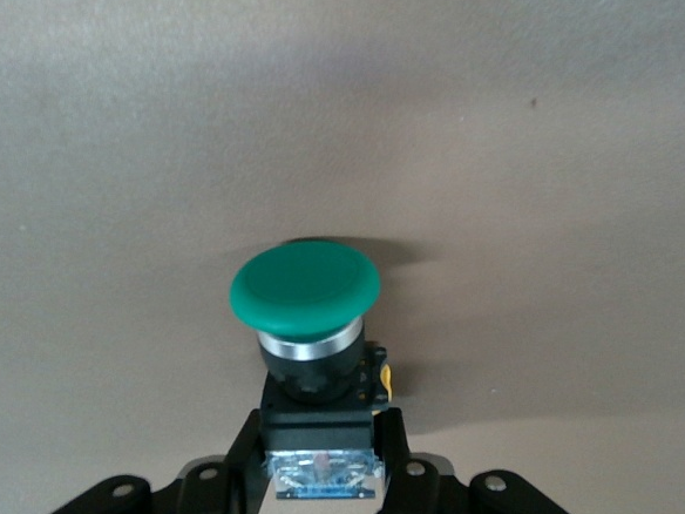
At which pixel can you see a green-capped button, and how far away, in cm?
(305, 285), 11.2 cm

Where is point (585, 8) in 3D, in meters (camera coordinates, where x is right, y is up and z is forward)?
(0.054, 0.055, 0.100)

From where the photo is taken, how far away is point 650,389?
145 mm

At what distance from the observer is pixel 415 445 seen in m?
0.167

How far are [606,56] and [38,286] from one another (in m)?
0.175

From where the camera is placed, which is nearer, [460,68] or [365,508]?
[460,68]

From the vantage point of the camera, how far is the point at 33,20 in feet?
0.367

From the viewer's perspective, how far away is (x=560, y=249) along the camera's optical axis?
0.126 metres

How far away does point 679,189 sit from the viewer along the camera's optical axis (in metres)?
0.116

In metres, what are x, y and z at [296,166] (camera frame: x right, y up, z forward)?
(-0.012, 0.024, 0.123)

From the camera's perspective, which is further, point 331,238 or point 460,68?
point 331,238

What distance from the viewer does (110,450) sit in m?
0.182

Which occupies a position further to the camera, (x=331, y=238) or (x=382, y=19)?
(x=331, y=238)

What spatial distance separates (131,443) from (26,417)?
4.1 cm

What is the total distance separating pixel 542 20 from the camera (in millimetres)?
102

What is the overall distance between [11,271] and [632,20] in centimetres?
18.6

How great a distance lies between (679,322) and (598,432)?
0.160 feet

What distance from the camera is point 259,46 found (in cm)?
11.0
